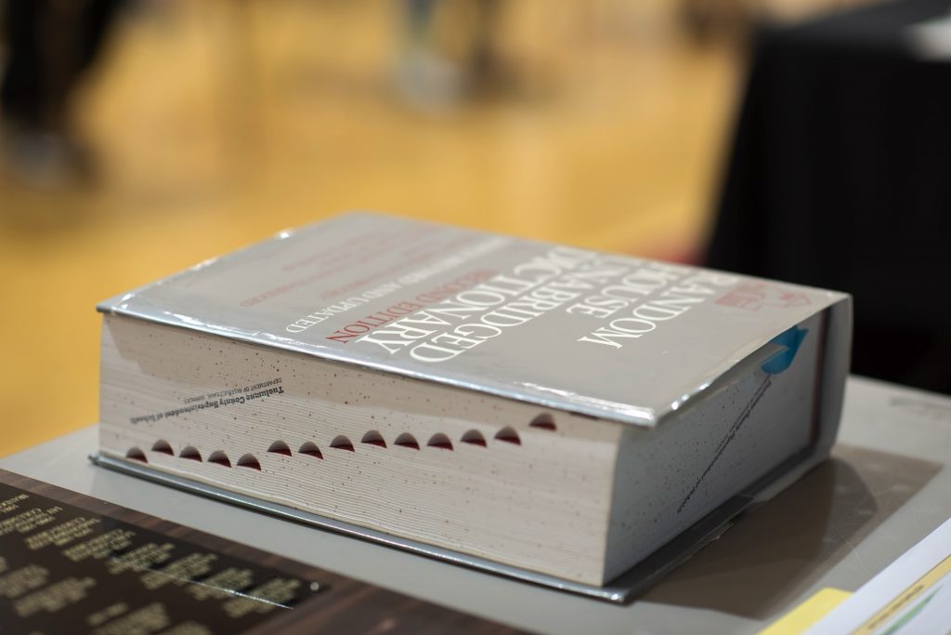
What's the depth to the book located at [475, 390]?
a. 909 millimetres b. 451 millimetres c. 318 millimetres d. 640 millimetres
a.
